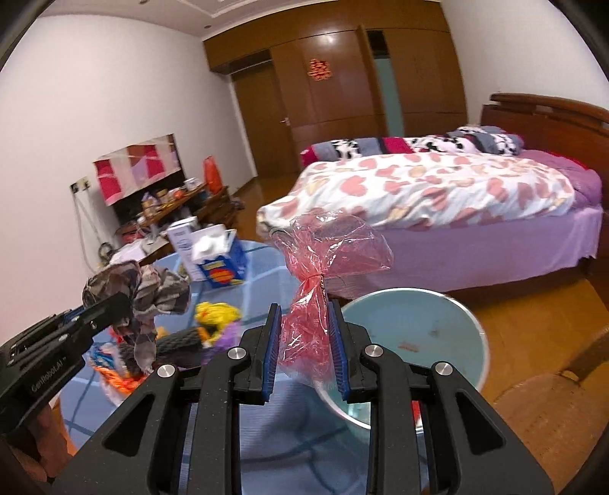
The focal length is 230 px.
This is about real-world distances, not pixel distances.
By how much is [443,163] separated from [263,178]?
352.6 cm

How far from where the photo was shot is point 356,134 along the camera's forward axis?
2949 millimetres

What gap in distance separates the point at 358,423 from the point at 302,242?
0.608 ft

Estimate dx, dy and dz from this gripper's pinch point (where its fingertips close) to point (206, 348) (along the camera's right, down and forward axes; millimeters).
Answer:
(-124, 92, 141)

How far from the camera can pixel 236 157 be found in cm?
353.0

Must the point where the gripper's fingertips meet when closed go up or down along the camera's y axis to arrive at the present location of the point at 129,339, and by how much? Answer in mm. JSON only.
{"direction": "down", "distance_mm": 36}

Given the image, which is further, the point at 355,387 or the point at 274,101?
the point at 274,101

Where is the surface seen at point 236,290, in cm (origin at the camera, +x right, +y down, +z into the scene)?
(-11.5, 7.3, 40.5)

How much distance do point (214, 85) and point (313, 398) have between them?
400.3 cm

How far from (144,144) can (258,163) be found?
8.695 feet

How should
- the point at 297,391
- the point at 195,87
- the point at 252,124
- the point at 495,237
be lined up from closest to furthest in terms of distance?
the point at 297,391
the point at 495,237
the point at 195,87
the point at 252,124

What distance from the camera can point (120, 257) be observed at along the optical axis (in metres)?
1.090

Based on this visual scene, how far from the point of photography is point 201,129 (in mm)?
2573

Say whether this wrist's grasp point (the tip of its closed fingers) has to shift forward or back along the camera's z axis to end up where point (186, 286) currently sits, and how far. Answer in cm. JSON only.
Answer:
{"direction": "forward", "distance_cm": 3.8}

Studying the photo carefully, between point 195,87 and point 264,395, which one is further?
point 195,87

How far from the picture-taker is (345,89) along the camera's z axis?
8.581 ft

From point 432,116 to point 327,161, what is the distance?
7.933 feet

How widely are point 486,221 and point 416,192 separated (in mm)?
297

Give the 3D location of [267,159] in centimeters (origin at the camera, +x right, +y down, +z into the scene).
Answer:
(-59.1, -159.5, 390.9)

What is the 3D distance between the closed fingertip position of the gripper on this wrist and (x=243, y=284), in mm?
307

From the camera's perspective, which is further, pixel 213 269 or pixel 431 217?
pixel 431 217

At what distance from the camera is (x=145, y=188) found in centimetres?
156.2

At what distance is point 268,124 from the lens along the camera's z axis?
3563 mm

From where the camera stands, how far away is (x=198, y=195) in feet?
6.432

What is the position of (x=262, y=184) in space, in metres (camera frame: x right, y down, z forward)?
(-0.658, -1.114, 3.845)

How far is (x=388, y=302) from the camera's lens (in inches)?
13.31

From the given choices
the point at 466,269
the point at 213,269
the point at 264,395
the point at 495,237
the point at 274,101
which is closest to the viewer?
the point at 264,395
